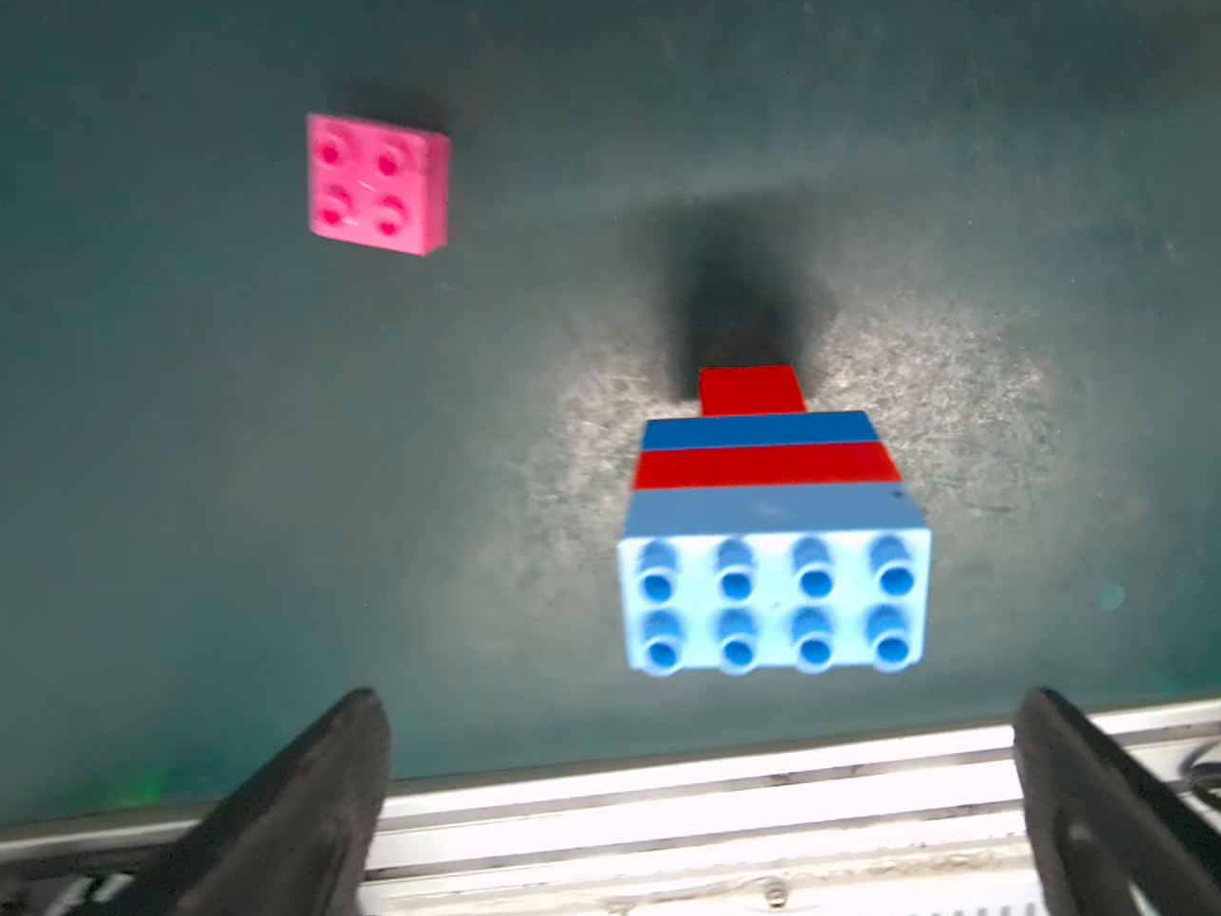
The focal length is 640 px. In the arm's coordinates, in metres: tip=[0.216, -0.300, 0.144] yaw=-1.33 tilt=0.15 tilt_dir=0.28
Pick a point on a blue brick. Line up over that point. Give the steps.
Blue brick: at (759, 576)
Where the gripper would land: (700, 583)
Error right in the image ≈ 0.012 m
Error up in the image ≈ 0.002 m
Image right, in the arm's axes = (cos(yaw), sin(yaw)) = (cos(-1.33), sin(-1.33)) = (0.238, -0.971)
Image up, in the arm's axes = (-sin(yaw), cos(yaw)) = (0.971, 0.238)
Move = error right × image right + error up × image up = 0.012 × (0.238, -0.971) + 0.002 × (0.971, 0.238) = (0.005, -0.011) m
New position = tip + move = (0.216, -0.300) + (0.005, -0.011) = (0.221, -0.311) m
Length of the move = √(0.005² + (-0.011)²) = 0.012 m
Lined up before the move (within 0.02 m)? 0.012 < 0.02, so yes
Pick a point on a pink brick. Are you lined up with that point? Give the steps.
Pink brick: at (374, 165)
Where the gripper would land: (700, 583)
Error right in the image ≈ -0.093 m
Error up in the image ≈ 0.076 m
Image right, in the arm's axes = (cos(yaw), sin(yaw)) = (cos(-1.33), sin(-1.33)) = (0.238, -0.971)
Image up, in the arm's axes = (-sin(yaw), cos(yaw)) = (0.971, 0.238)
Move = error right × image right + error up × image up = -0.093 × (0.238, -0.971) + 0.076 × (0.971, 0.238) = (0.052, 0.108) m
New position = tip + move = (0.216, -0.300) + (0.052, 0.108) = (0.268, -0.192) m
Length of the move = √(0.052² + 0.108²) = 0.120 m
Lined up (within 0.02 m)? 0.120 ≥ 0.02, so no
